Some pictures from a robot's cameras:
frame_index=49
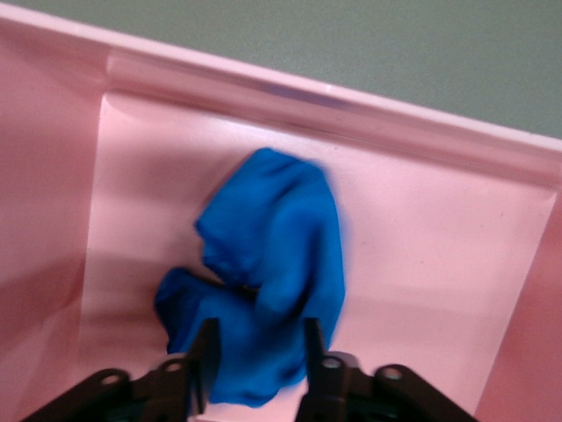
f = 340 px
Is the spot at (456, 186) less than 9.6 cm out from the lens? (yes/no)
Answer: no
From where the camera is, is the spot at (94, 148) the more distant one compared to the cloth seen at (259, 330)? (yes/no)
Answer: yes
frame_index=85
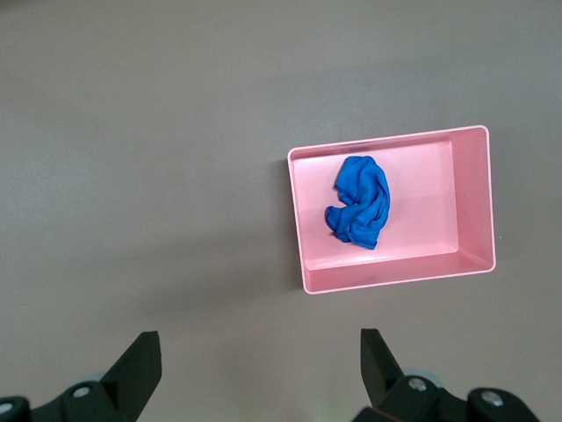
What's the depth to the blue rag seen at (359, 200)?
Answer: 61.3 cm
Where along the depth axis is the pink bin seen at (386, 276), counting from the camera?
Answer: 58.7 cm
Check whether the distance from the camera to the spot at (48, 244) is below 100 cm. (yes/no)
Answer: yes
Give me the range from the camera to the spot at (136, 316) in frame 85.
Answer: 66.4 cm
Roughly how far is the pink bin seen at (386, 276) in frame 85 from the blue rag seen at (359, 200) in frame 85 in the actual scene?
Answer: 14.2 cm
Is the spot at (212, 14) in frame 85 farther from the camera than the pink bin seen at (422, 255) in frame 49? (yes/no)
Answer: yes
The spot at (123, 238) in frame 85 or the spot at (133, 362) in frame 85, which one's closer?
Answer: the spot at (133, 362) in frame 85
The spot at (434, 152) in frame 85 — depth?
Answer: 63.1 cm
